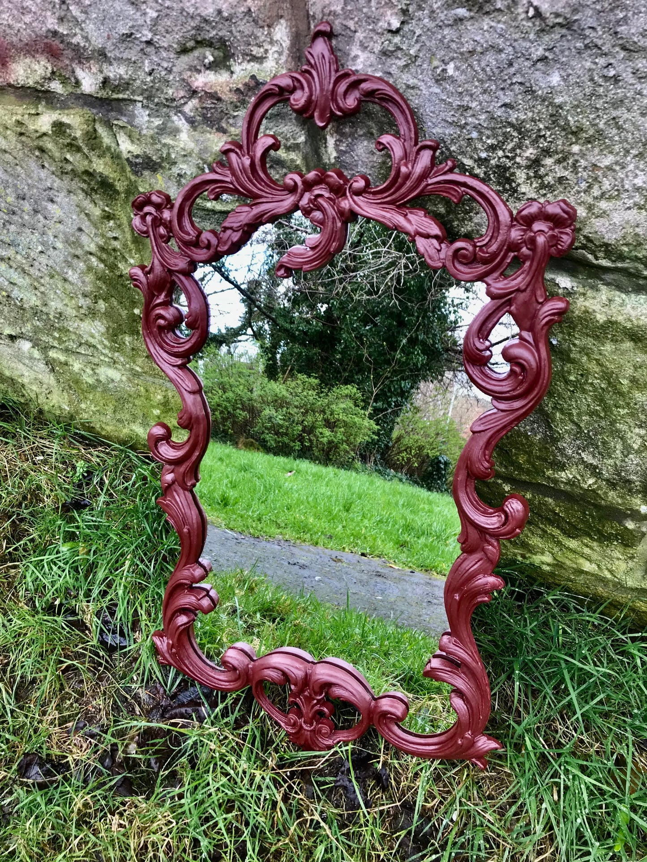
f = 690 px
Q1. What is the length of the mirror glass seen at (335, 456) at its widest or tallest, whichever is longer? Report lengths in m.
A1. Roughly 0.680 m.

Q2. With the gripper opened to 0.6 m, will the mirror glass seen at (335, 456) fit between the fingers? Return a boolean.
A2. True

